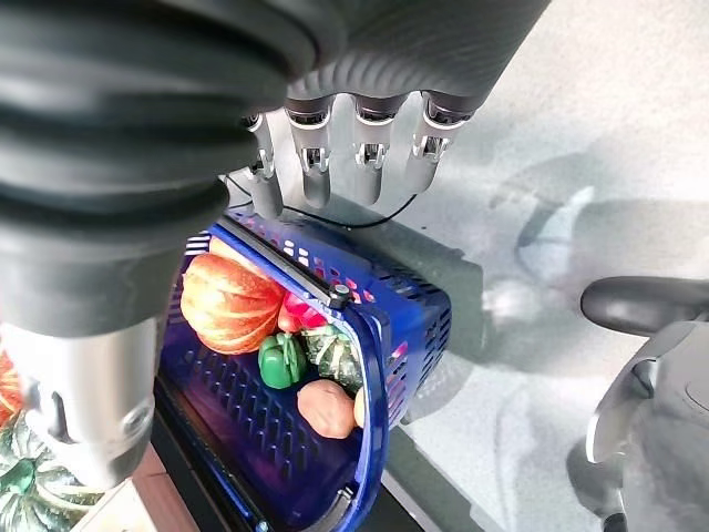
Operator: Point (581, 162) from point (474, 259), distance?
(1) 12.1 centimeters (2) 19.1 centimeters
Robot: (2)
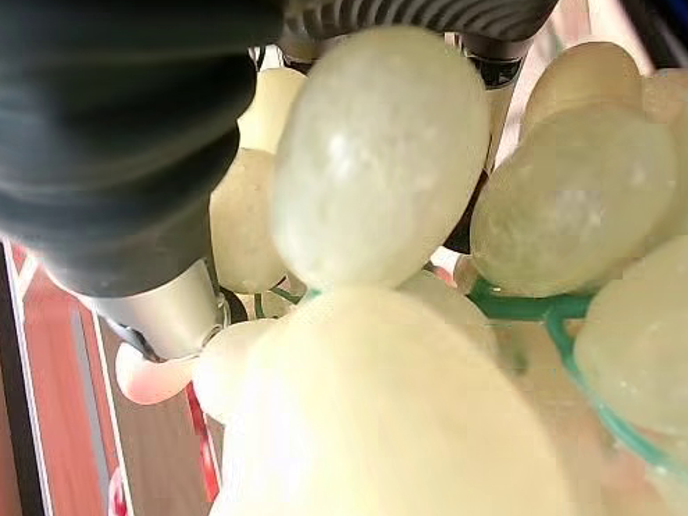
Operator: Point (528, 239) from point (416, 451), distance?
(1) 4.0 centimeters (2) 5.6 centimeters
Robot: (1)
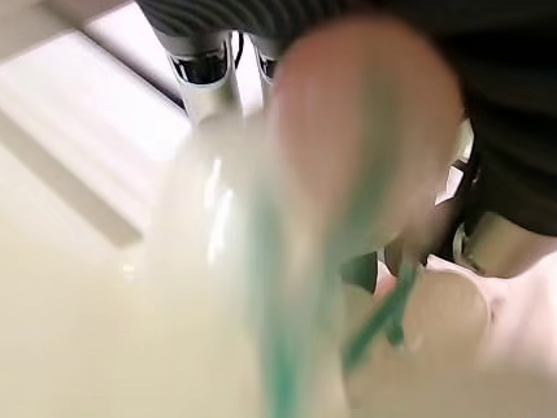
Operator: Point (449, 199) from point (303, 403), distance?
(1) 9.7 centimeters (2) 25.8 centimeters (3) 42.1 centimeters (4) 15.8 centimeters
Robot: (1)
